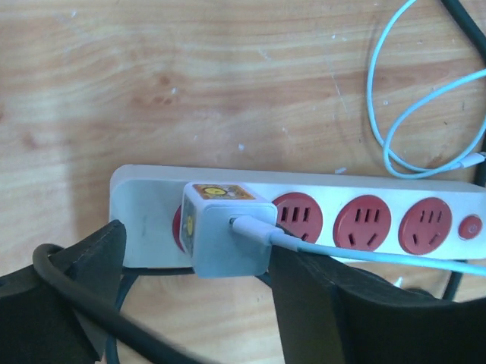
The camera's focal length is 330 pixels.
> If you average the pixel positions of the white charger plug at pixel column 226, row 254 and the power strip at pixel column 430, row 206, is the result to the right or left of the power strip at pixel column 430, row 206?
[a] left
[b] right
[a] left
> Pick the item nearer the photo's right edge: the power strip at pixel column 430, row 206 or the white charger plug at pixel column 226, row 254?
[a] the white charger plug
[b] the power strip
[b] the power strip
